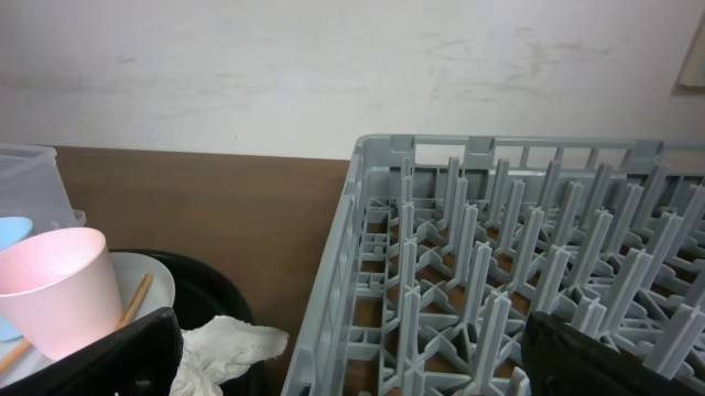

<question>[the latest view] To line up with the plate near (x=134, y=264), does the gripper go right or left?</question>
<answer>left</answer>
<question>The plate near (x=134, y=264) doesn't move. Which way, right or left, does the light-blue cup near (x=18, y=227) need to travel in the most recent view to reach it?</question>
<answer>right</answer>
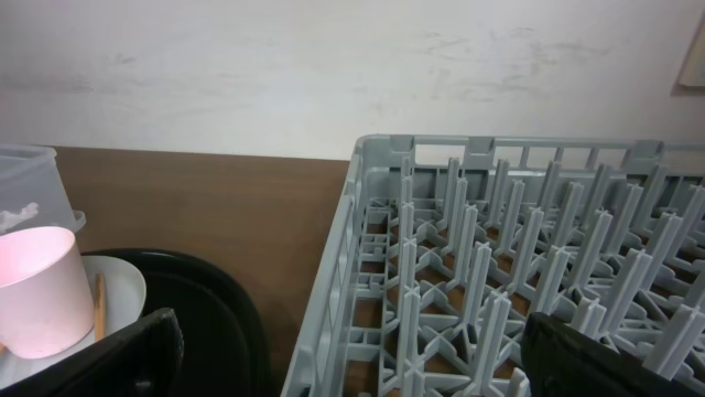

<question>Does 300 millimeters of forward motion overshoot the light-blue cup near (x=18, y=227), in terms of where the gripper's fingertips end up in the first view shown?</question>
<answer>yes</answer>
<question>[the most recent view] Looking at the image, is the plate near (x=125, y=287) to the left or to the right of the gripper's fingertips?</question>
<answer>left</answer>
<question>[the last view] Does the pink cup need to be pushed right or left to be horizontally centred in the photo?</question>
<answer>right</answer>
